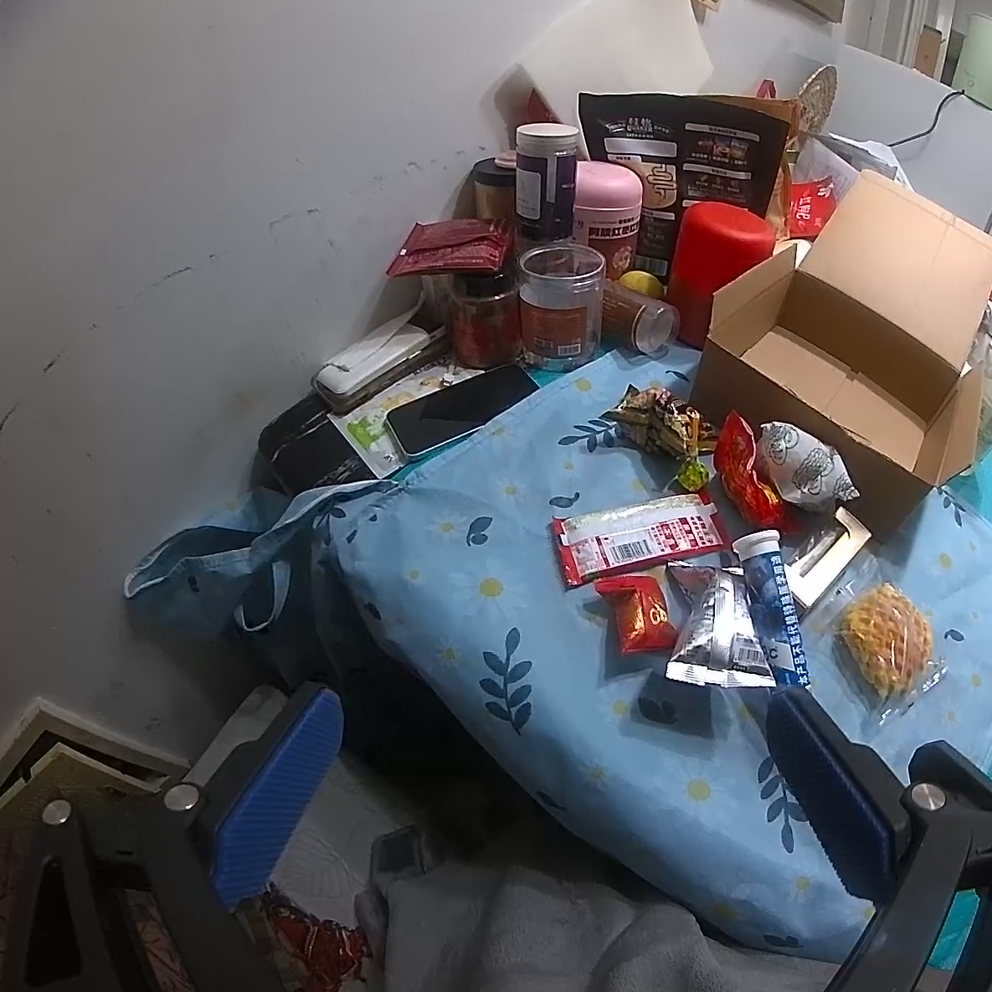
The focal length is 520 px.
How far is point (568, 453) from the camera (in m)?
0.444
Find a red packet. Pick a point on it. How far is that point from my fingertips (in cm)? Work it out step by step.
Where the fingertips would meet: pixel (548, 671), depth: about 13.1 cm
Red packet: pixel (636, 596), depth: about 33.7 cm
Forward = object depth - fingertip depth = 33.7 - 13.1 = 20.6 cm
Right of the fingertips: about 5.8 cm
Down from the fingertips: about 0.5 cm
Straight-line distance = sqrt(forward^2 + right^2 + down^2) = sqrt(20.6^2 + 5.8^2 + 0.5^2) = 21.4 cm
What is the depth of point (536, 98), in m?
0.421
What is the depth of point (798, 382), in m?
0.509
